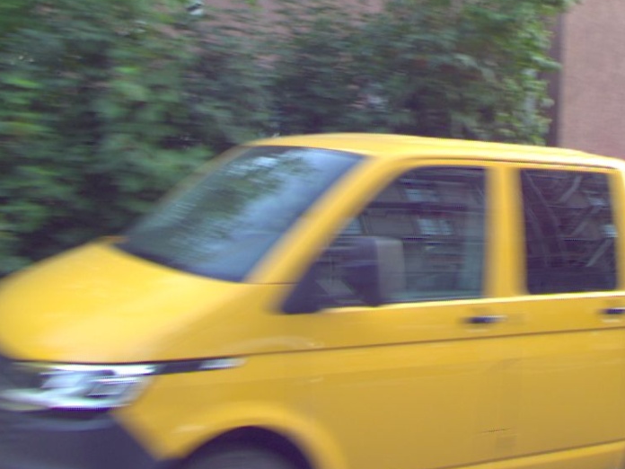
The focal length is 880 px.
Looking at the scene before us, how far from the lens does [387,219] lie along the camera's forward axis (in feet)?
12.9

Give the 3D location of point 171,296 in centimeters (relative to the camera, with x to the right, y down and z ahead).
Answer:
(-53, 23, 338)

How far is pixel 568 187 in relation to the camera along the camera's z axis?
435 centimetres

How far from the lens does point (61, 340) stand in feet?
10.8

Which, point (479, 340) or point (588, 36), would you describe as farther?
point (588, 36)

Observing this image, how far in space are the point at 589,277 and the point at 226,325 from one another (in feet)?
6.45

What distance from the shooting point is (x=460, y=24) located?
6710mm

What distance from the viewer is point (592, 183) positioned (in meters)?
4.45

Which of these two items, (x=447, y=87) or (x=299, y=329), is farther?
(x=447, y=87)

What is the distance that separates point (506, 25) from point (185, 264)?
4.24 metres

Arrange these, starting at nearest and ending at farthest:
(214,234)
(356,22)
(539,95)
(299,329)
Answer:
1. (299,329)
2. (214,234)
3. (356,22)
4. (539,95)

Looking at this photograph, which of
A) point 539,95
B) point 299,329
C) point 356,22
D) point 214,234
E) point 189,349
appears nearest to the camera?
point 189,349

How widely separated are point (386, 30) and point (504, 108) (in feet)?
3.93

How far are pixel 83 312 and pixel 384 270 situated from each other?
1.20m

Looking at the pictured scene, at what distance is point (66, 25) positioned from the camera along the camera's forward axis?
601 cm

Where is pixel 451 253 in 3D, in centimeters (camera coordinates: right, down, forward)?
(64, 9, 406)

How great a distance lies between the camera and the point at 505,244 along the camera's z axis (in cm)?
412

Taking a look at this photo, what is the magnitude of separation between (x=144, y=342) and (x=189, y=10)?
15.0ft

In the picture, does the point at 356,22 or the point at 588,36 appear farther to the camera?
the point at 588,36

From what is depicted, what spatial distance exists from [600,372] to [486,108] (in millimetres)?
3609

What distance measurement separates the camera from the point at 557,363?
4.21 metres

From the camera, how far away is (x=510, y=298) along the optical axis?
4.08m

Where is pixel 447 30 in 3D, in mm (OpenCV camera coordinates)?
(1056, -1520, 6847)
